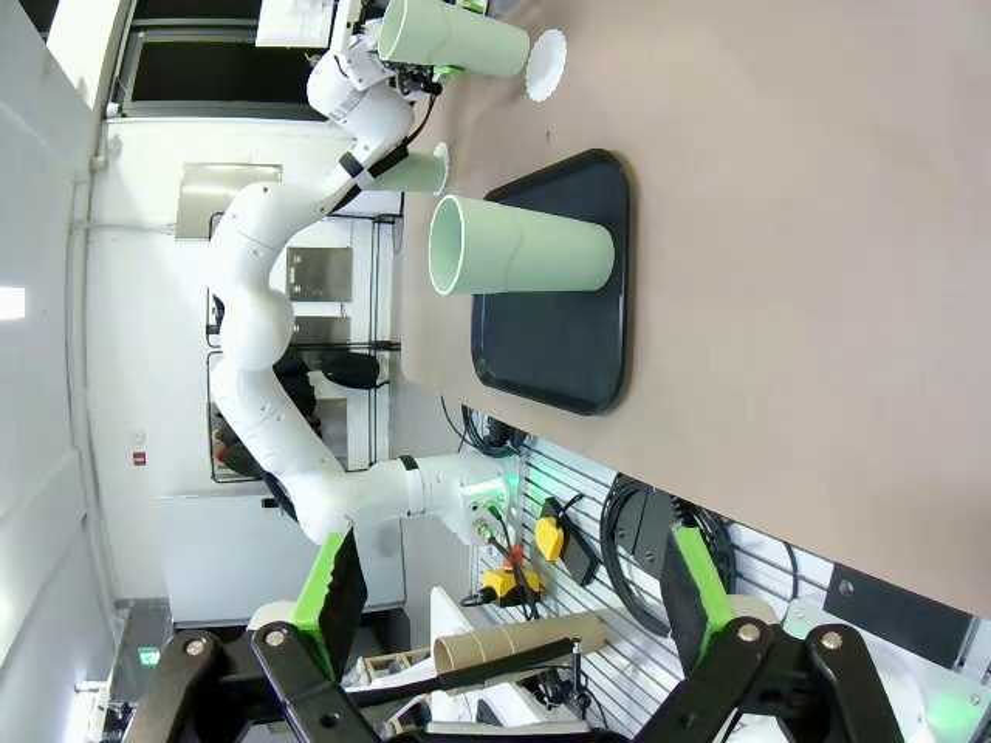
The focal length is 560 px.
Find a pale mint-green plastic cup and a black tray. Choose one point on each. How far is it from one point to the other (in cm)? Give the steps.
Pale mint-green plastic cup: at (490, 248), depth ~ 44.8 cm
Black tray: at (545, 347), depth ~ 63.7 cm
Gap in the image plane ~ 9.1 cm
Depth gap = 63.7 - 44.8 = 18.9 cm
Total distance = sqrt(gap in the image plane**2 + depth gap**2) = sqrt(9.1**2 + 18.9**2) = 21.0 cm
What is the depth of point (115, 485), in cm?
371.7
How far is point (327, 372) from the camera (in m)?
4.037
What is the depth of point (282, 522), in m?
4.065
